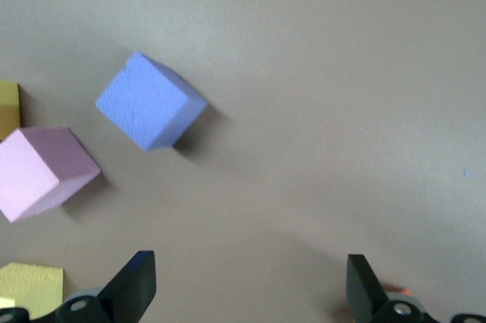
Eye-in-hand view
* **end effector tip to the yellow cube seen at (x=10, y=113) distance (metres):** 0.321
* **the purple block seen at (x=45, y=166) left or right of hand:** left
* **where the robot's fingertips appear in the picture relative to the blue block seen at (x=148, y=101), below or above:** below
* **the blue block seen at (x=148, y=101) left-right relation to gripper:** left
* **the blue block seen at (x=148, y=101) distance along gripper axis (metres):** 0.111
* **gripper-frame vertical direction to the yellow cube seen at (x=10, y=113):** up
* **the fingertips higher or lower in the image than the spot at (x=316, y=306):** higher
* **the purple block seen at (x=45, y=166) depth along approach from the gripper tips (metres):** 0.119
